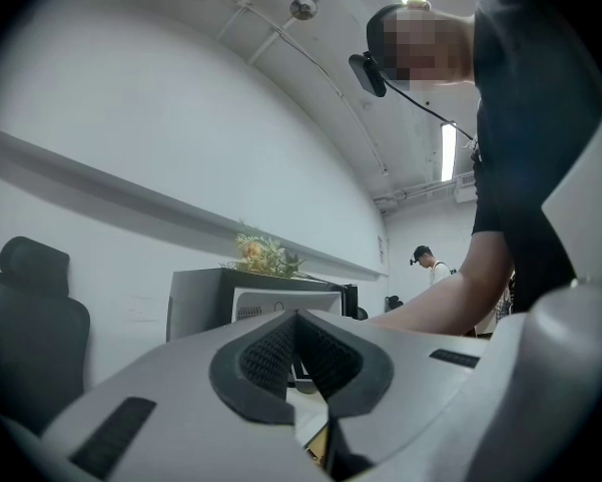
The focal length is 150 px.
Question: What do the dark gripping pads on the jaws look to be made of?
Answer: Textured black rubber

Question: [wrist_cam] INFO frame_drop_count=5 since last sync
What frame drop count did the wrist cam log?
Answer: 5 frames

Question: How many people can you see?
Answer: There are two people in view.

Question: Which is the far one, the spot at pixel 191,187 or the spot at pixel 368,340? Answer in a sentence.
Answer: Between the spot at pixel 191,187 and the spot at pixel 368,340, the greater distance from the camera belongs to the spot at pixel 191,187.

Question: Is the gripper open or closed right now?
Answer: Slightly open

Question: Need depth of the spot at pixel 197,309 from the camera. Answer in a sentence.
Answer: Looking through the camera, the spot at pixel 197,309 is about 7.6in away.

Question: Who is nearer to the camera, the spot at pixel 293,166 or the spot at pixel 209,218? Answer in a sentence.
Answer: Checking the spot at pixel 293,166 against the spot at pixel 209,218, the one with less depth is the spot at pixel 209,218.

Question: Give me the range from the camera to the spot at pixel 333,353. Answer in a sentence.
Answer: Relative to the camera, the spot at pixel 333,353 sits at a depth of 2.8in.

